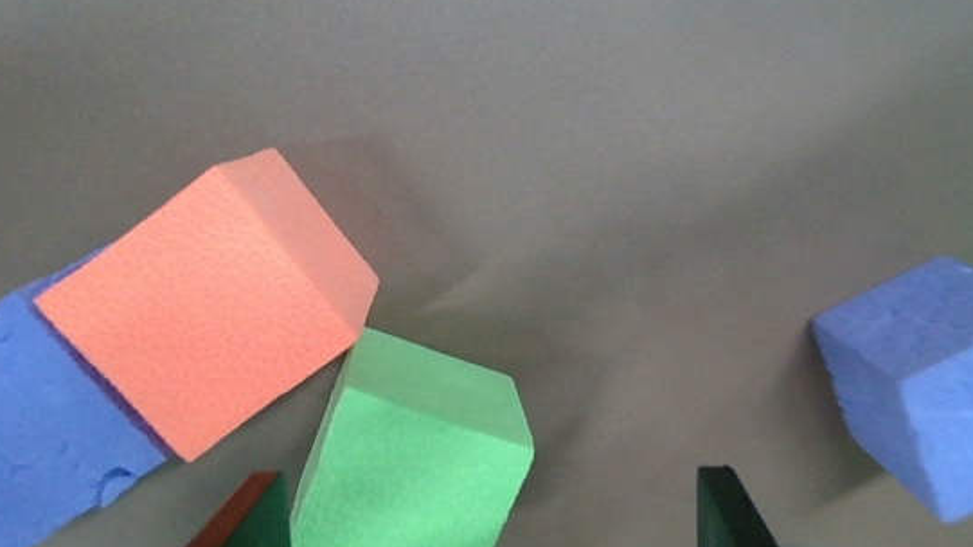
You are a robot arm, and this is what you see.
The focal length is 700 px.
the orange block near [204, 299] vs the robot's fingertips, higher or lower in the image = higher
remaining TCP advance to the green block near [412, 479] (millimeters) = 34
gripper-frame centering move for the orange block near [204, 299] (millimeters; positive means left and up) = [76, 37]
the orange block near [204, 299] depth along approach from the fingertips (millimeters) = 22
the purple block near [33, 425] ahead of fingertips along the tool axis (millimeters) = 22
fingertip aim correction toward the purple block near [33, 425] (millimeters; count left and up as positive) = [124, 3]
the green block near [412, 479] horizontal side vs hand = left
